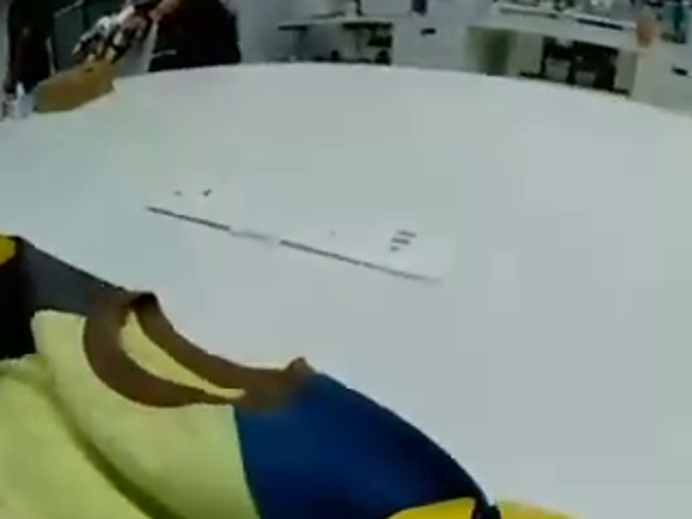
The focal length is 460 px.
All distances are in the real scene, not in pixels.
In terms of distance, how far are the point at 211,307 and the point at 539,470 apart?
199 mm

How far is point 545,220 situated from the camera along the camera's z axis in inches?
12.17

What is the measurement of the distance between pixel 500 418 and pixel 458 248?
13.2cm

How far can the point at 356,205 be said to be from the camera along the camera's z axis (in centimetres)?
35.0

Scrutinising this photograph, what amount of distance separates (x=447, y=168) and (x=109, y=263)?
0.29 m

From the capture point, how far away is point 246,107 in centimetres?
64.1

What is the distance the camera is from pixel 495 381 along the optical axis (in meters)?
0.20

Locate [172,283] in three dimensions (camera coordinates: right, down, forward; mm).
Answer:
(-118, 14, 295)

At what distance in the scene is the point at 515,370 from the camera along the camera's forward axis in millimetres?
201

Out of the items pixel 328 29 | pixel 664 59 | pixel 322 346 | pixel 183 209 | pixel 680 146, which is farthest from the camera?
pixel 328 29

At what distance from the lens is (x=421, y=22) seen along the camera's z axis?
6.608ft

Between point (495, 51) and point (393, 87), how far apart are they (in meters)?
1.99

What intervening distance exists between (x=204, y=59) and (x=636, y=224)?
1.62 m

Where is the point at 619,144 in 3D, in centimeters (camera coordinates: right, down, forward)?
(29.2, -13.3, 43.0)

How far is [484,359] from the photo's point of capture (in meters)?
0.21

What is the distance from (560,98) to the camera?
58.1 centimetres

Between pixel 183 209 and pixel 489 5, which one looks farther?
pixel 489 5

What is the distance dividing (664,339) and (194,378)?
9.50 inches

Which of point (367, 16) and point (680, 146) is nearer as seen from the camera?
point (680, 146)

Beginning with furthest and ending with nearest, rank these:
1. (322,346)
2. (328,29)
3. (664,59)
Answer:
1. (328,29)
2. (664,59)
3. (322,346)

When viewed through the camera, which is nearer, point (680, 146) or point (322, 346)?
point (322, 346)

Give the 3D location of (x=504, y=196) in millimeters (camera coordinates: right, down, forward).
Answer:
(122, -50, 343)

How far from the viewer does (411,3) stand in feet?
6.59
